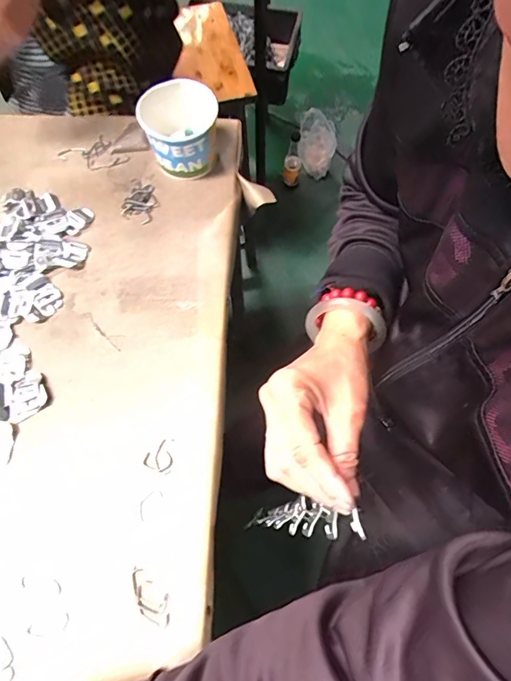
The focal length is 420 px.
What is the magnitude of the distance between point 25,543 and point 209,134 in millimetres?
477

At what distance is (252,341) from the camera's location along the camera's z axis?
1319 millimetres

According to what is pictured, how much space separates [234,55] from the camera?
86.8 cm

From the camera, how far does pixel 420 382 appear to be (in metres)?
0.30

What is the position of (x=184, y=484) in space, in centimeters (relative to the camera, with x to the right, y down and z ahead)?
(-7.0, 14.3, 41.8)

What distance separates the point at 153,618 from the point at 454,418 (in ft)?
1.01

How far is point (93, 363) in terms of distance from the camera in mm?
461

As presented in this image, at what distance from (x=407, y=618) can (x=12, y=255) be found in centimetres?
51.5

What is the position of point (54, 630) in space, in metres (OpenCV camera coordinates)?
(-0.177, 0.255, 0.372)

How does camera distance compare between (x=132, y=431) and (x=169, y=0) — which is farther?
(x=169, y=0)

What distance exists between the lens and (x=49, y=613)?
37.7 centimetres

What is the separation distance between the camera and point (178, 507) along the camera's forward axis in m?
0.41

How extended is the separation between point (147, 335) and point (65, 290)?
11.7cm

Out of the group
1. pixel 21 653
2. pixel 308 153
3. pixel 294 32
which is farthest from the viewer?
pixel 308 153

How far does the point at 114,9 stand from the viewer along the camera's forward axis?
617mm

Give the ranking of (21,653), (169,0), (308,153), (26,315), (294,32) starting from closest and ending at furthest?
(21,653)
(26,315)
(169,0)
(294,32)
(308,153)

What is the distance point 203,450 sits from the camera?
429mm

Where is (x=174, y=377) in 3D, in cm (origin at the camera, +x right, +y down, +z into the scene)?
(-8.7, 4.0, 45.5)

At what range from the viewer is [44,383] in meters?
0.45

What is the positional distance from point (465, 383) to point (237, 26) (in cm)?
128.8

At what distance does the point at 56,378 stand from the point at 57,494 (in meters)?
0.12

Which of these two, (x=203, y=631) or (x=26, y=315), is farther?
(x=26, y=315)

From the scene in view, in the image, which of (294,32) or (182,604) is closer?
(182,604)
